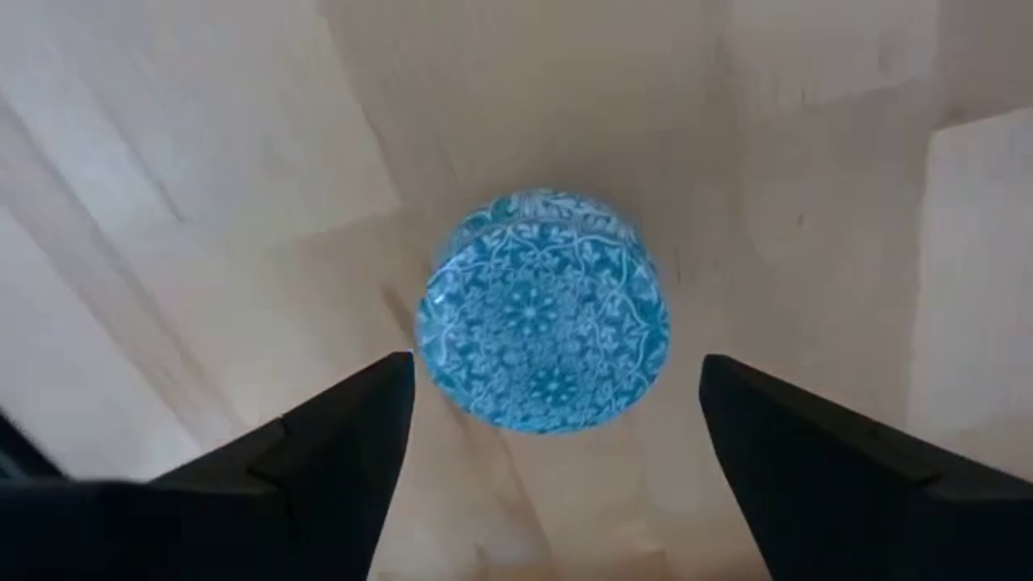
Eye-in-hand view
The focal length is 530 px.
The blue tin @ x=544, y=312 is roughly 55 mm across.
The distance between the lens and the blue tin @ x=544, y=312 is 114 mm.
